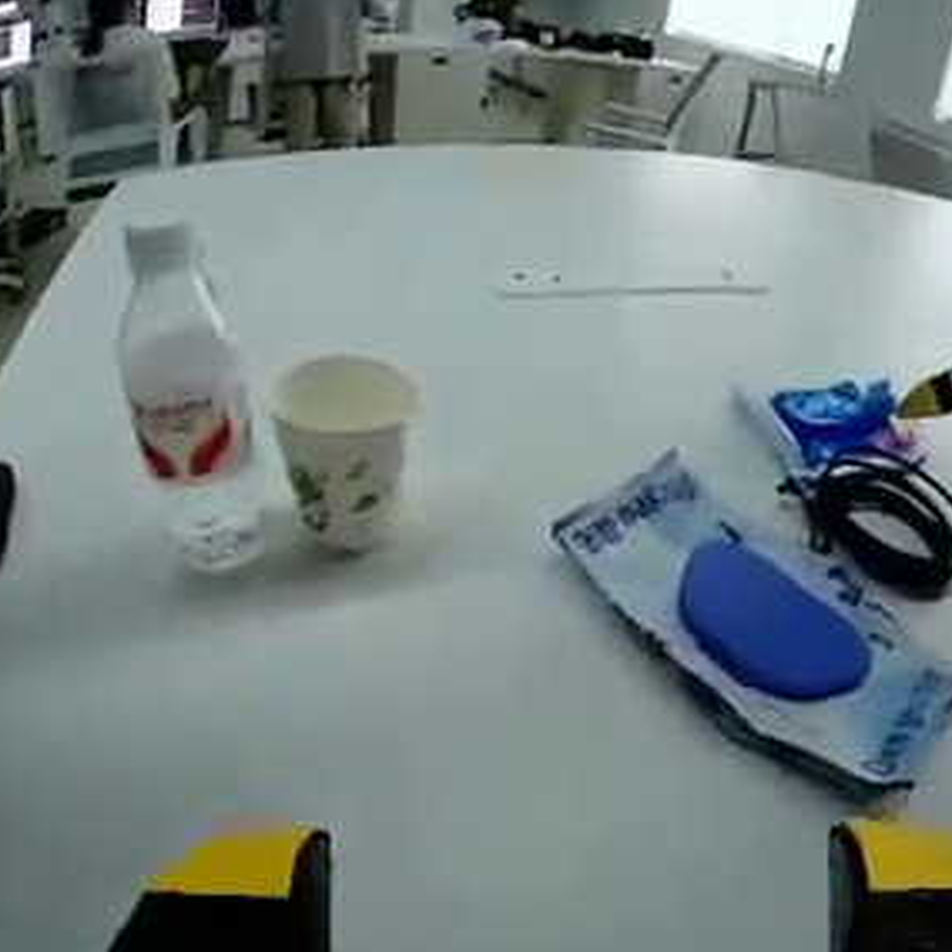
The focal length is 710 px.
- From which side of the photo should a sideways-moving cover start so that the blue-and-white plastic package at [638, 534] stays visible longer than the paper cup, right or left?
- Left.
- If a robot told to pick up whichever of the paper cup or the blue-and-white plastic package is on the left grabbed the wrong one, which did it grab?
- The blue-and-white plastic package.
